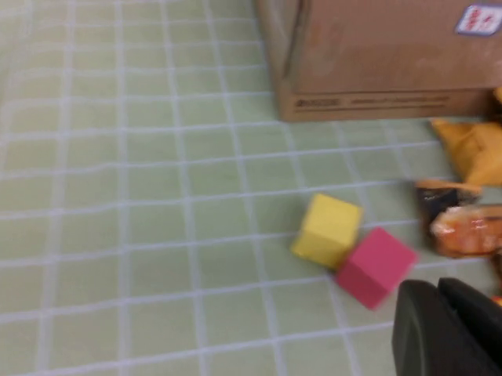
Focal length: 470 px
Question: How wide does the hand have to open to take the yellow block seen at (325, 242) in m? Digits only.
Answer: 0.040

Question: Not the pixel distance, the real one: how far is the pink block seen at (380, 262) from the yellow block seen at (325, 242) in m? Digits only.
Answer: 0.041

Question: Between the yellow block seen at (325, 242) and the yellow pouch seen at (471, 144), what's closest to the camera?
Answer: yellow block

